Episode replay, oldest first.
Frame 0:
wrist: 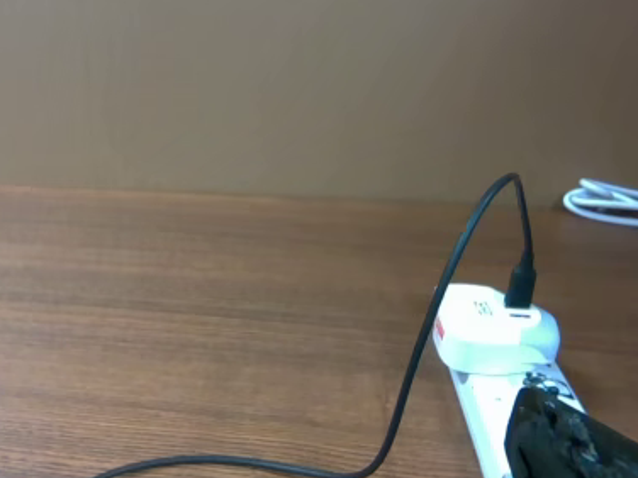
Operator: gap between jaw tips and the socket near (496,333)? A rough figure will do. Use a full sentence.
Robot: The socket near (496,333) sits 28 centimetres from the gripper's fingertips.
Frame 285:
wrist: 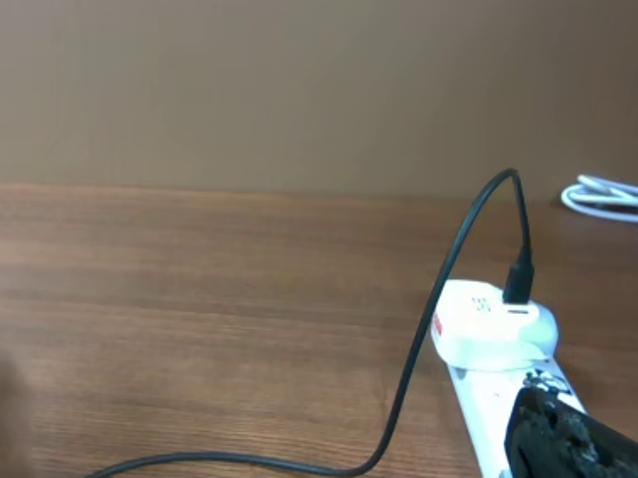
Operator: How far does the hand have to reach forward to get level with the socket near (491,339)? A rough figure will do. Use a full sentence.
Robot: The approach depth from the fingertips to the socket near (491,339) is about 19 centimetres.
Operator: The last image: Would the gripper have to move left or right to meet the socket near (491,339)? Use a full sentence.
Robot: Relative to my fingers, the socket near (491,339) is on my right.
